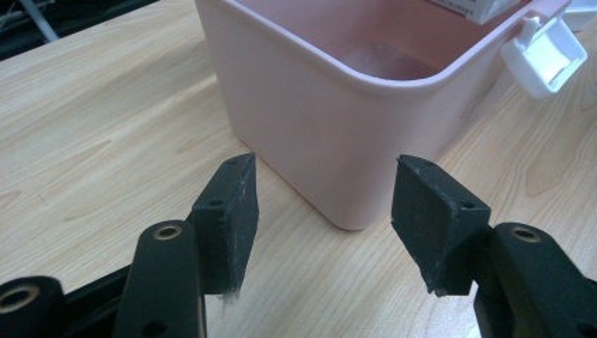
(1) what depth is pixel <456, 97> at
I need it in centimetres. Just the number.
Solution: 12.7
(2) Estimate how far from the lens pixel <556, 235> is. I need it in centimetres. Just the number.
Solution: 20.6
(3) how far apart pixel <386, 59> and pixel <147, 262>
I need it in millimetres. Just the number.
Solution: 323
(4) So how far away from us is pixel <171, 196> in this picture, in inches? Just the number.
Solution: 8.9
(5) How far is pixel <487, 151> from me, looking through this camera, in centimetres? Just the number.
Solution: 25.1
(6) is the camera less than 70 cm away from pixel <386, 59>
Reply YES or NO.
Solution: YES
